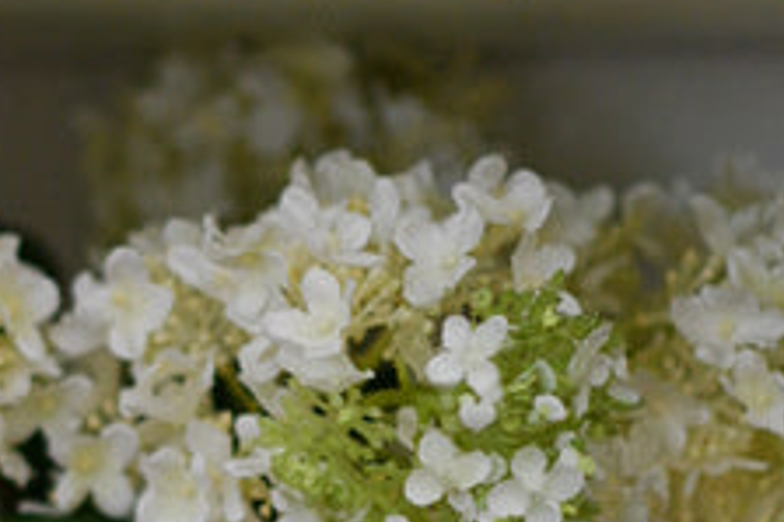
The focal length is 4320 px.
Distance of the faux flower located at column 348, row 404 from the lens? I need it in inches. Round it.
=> Looks like 36 inches.
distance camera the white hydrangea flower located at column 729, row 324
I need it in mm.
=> Around 965 millimetres.
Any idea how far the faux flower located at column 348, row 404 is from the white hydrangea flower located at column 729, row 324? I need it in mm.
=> Straight line: 110 millimetres.
